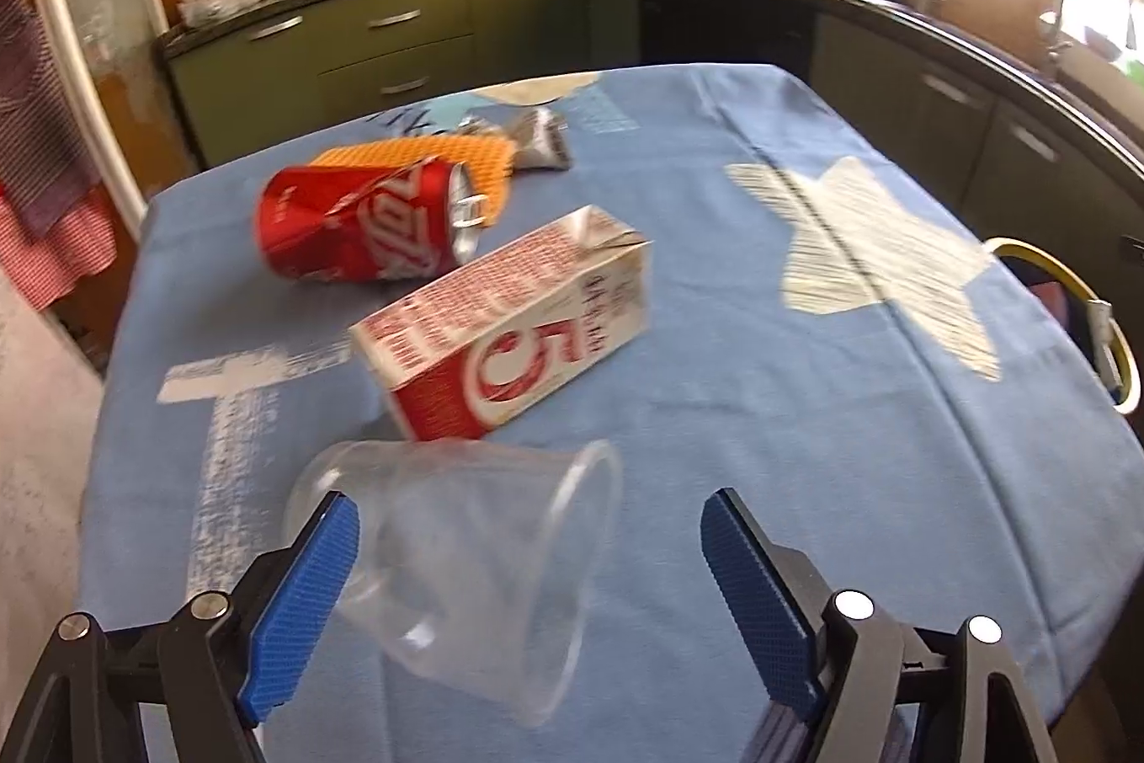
narrower than 10 cm, the red-and-white milk carton? (Y/N)
Answer: Y.
How far away from the viewer does the red-and-white milk carton sit?
Answer: Estimated at 18.0 cm.
Need to know the nearer one: the blue-clothed table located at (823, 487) or the red soda can.
Answer: It looks like the blue-clothed table is nearer.
Depth-wise, the orange wrapper or the crumpled foil scrap: which comes first?
Answer: Looks like the orange wrapper.
